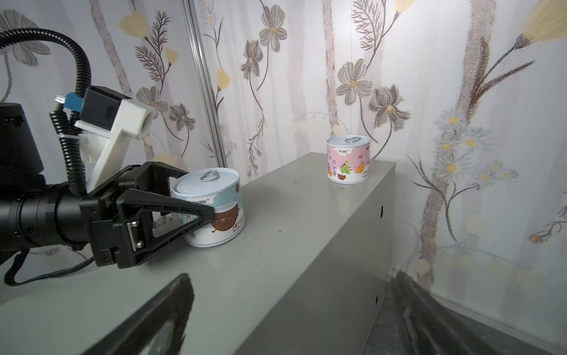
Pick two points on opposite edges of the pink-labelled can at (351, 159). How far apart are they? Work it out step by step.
Real span ≈ 6.8 cm
Opposite edges: (327, 159), (369, 159)
Apparent span = 369 - 327 = 42 px
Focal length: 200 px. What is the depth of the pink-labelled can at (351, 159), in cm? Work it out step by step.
Distance = focal length × real span / apparent span = 200 × 6.8 / 42 = 32.4 cm
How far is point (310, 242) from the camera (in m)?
0.22
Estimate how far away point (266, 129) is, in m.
0.74
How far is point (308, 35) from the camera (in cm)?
54.4
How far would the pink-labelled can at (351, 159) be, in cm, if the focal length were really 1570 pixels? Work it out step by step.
Distance = focal length × real span / apparent span = 1570 × 6.8 / 42 = 254.2 cm
